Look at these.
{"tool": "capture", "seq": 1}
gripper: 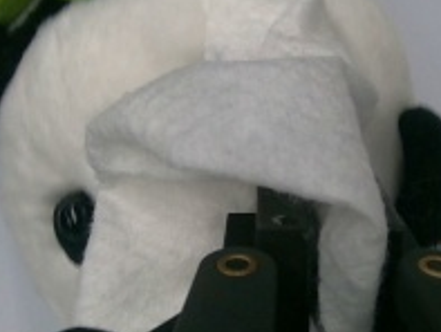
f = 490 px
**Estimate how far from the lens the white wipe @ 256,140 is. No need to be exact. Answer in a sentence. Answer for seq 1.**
The camera sees the white wipe @ 256,140 at a depth of 8cm.

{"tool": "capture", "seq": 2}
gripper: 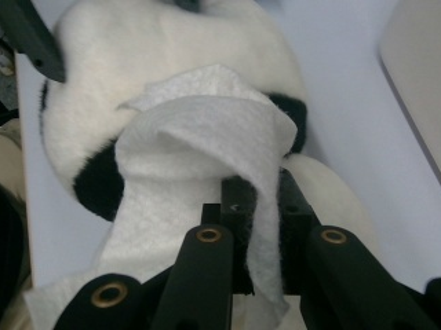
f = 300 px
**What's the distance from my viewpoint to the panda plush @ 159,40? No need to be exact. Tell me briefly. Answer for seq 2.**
The panda plush @ 159,40 lies at roughly 14cm from the camera.

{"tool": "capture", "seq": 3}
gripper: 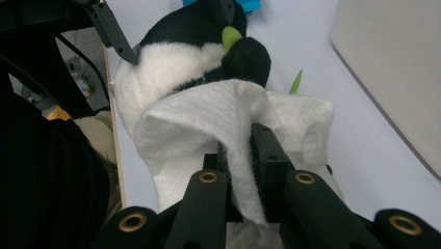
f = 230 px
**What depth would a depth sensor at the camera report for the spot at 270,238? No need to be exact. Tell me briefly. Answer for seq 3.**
The camera is separated from the spot at 270,238 by 8cm.

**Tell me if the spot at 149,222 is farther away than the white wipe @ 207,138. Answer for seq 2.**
Yes.

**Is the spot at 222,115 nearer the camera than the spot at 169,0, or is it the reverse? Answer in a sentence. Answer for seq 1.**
Of the spot at 222,115 and the spot at 169,0, nearest the camera position is the spot at 222,115.

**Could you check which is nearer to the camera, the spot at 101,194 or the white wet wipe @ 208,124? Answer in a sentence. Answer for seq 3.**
From the camera's viewpoint, the closer of the spot at 101,194 and the white wet wipe @ 208,124 is the white wet wipe @ 208,124.

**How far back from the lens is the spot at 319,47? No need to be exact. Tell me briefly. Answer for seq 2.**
The spot at 319,47 appears at a camera distance of 27cm.

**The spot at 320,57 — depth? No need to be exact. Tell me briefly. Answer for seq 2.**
The spot at 320,57 lies at roughly 26cm from the camera.

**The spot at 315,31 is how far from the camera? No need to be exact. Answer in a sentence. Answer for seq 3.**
The spot at 315,31 has a depth from the camera of 33cm.

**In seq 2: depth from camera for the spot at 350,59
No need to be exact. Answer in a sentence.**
The estimated depth of the spot at 350,59 from the camera is 26cm.

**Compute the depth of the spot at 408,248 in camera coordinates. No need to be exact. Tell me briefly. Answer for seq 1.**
The camera depth at the spot at 408,248 is 8cm.

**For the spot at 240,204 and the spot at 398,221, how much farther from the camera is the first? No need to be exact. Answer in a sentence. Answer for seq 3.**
Compared with the spot at 398,221, the spot at 240,204 is farther from the lens by 2cm.

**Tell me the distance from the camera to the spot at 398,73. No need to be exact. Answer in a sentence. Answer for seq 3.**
The photo places the spot at 398,73 at a depth of 21cm.

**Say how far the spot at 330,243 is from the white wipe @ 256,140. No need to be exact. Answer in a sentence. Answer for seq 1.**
The spot at 330,243 and the white wipe @ 256,140 sit about 2cm from each other.

